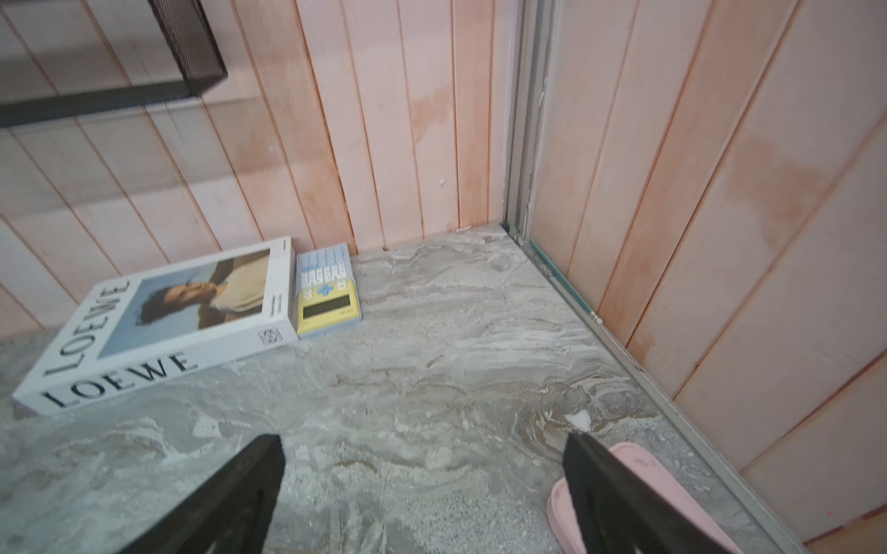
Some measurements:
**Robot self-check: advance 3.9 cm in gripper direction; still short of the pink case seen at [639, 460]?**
yes

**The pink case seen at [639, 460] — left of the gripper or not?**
no

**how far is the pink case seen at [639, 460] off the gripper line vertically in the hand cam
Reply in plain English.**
Estimate: 12.9 cm down.

